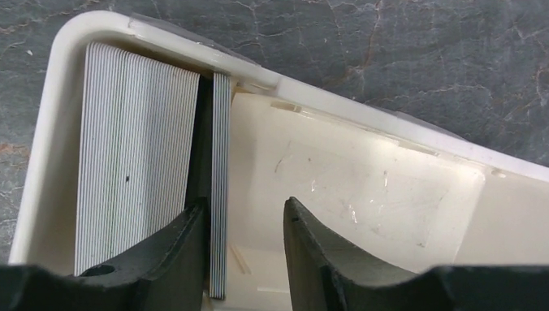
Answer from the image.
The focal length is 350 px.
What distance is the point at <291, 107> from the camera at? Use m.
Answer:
It's about 0.185 meters away.
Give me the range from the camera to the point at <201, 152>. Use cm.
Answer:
About 13.0 centimeters.
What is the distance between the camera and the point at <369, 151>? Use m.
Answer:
Around 0.210 meters.
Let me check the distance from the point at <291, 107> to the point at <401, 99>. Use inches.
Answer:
roughly 3.0 inches
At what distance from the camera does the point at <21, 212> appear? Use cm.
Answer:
10.2 centimeters from the camera.
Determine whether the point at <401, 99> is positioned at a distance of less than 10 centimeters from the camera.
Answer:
no
